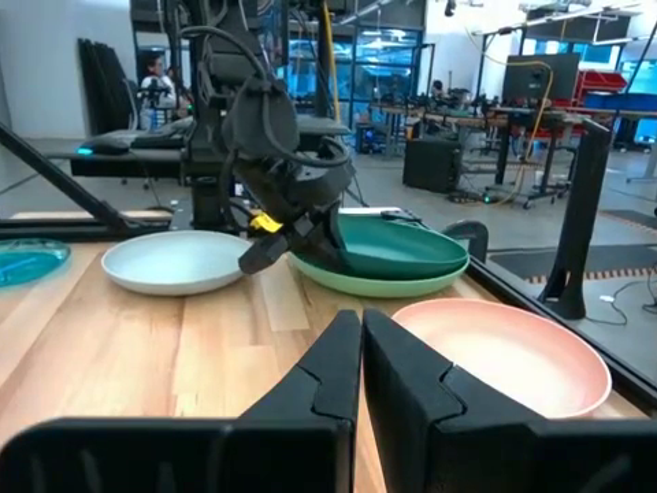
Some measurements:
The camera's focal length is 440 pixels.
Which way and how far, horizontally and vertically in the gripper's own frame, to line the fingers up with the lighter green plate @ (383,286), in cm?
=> right: 6cm, down: 17cm
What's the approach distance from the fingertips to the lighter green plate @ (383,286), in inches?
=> roughly 15in
